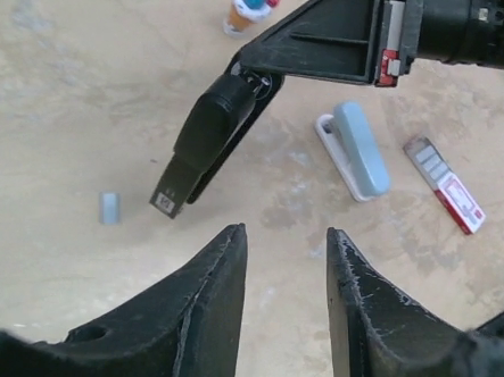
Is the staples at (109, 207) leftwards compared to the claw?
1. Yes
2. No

1. Yes

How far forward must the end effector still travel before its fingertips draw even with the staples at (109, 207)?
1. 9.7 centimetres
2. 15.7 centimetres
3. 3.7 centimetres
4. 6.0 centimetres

2. 15.7 centimetres

